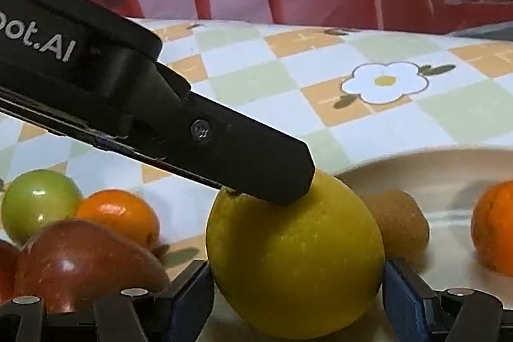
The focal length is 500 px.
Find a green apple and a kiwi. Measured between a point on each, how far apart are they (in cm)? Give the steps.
Green apple: pixel (38, 204), depth ~ 21.3 cm
Kiwi: pixel (397, 225), depth ~ 17.6 cm
Offset across the image ~ 16.0 cm
Depth offset = 21.3 - 17.6 = 3.7 cm
Straight-line distance = sqrt(offset across the image**2 + depth offset**2) = sqrt(16.0**2 + 3.7**2) = 16.4 cm
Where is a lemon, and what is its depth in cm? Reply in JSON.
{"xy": [297, 265], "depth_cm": 12.3}
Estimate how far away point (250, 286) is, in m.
0.13
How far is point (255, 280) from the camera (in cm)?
12.6
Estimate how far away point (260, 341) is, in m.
0.17
